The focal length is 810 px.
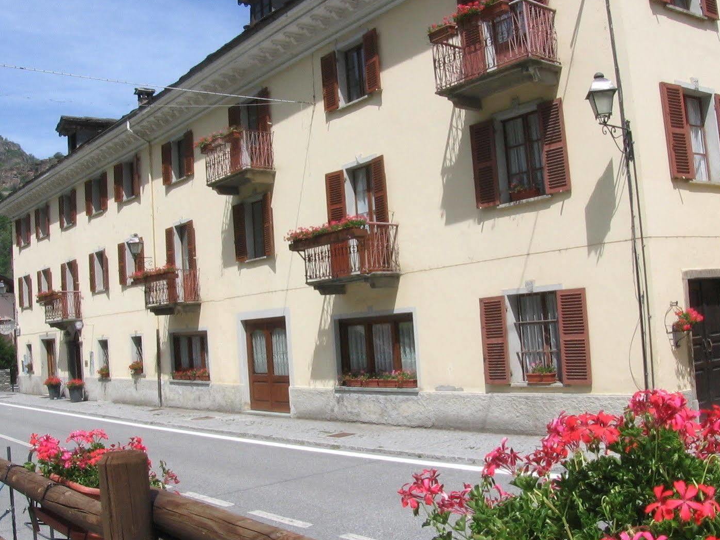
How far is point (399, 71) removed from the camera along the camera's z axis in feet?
52.2

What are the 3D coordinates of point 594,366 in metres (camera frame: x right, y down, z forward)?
(3.66, 1.50, 12.59)

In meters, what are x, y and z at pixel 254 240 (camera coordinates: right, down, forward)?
(-2.68, -0.75, 20.45)

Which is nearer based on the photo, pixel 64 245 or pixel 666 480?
pixel 666 480

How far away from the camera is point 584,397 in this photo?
12592mm

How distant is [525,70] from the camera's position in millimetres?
12677

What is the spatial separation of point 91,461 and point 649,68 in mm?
10379

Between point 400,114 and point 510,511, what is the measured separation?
1366cm

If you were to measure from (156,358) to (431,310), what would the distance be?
1244cm

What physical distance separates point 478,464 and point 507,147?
578 centimetres

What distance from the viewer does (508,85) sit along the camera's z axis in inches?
517

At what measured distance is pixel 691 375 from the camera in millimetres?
12413

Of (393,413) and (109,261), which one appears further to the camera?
(109,261)

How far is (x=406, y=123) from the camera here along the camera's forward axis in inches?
620

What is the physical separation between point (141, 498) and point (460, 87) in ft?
38.5

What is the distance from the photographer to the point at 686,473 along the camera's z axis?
102 inches

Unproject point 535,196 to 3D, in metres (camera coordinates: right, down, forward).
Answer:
(2.93, -1.23, 13.46)

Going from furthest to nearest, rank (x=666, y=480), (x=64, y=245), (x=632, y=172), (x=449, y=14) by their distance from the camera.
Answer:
1. (x=64, y=245)
2. (x=449, y=14)
3. (x=632, y=172)
4. (x=666, y=480)

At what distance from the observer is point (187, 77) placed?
70.8 ft

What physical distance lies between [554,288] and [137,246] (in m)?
15.2

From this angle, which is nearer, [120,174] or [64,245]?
[120,174]

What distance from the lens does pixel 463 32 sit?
1350 centimetres

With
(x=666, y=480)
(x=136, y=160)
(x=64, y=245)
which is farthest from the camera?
(x=64, y=245)
